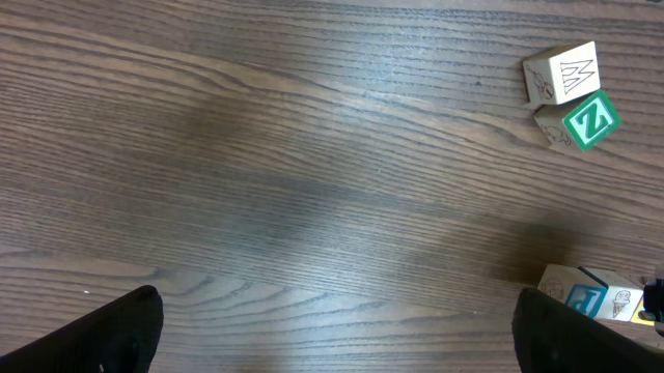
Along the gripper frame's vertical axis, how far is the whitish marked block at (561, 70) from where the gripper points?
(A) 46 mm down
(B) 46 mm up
(B) 46 mm up
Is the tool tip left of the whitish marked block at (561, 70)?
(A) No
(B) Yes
(B) Yes
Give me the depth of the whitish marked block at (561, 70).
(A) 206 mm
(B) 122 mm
(A) 206 mm
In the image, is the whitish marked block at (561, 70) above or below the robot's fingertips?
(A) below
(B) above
(B) above
